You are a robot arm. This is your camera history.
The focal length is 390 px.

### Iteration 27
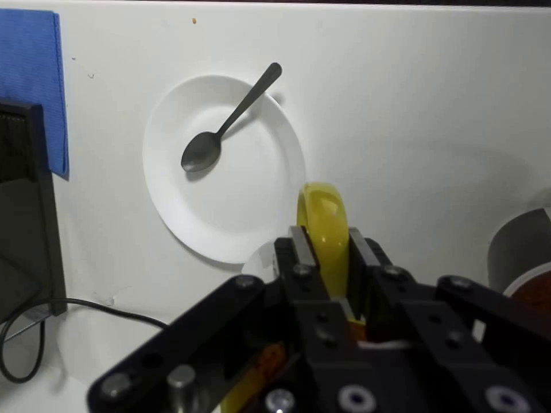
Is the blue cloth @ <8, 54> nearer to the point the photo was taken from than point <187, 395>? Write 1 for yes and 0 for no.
0

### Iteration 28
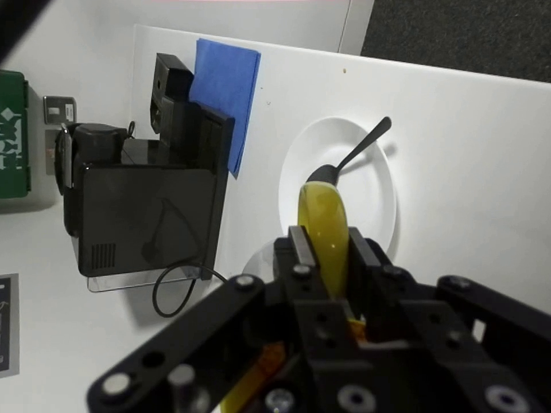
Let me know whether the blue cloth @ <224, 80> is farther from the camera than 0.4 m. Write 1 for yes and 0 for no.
1
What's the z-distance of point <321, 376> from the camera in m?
0.077 m

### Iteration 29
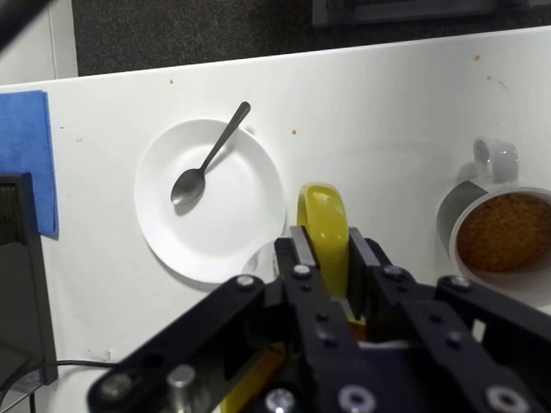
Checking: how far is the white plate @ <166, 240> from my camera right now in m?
0.467 m
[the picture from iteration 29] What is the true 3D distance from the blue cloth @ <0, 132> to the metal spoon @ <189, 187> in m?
0.310 m

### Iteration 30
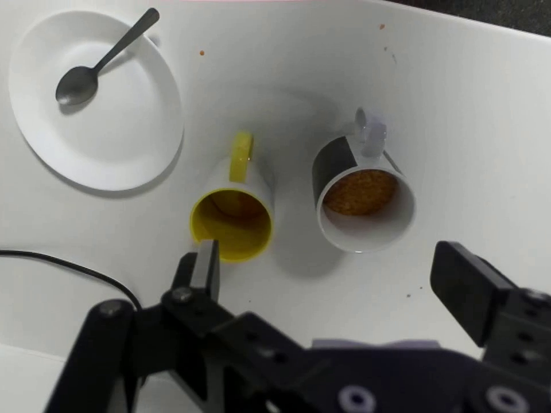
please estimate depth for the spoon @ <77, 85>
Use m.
0.388 m
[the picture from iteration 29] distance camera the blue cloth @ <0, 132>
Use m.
0.521 m
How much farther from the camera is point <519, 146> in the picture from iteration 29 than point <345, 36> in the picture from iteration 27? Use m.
0.047 m
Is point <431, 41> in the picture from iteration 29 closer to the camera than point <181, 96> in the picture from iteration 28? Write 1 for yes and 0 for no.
1
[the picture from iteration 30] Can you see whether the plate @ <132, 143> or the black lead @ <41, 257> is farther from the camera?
The black lead
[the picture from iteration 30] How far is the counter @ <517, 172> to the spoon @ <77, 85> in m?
0.470 m
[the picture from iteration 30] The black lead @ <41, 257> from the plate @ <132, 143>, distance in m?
0.219 m
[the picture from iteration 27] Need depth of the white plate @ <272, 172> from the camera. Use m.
0.371 m
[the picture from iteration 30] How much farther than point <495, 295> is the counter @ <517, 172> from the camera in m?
0.317 m
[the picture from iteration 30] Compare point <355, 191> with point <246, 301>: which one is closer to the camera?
Point <355, 191>
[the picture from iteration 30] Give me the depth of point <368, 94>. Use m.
0.404 m
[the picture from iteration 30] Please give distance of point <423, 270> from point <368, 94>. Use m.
0.232 m
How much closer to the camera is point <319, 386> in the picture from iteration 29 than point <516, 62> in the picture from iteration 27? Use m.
0.204 m
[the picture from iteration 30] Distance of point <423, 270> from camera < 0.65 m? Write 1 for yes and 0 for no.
1
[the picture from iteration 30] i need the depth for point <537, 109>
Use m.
0.409 m
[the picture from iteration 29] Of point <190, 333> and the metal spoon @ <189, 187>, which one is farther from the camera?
The metal spoon @ <189, 187>
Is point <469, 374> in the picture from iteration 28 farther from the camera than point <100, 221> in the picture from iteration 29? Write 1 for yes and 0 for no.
0
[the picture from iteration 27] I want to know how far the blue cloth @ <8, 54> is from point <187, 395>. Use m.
0.553 m
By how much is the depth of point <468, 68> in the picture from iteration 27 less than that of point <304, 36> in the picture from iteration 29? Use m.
0.986 m
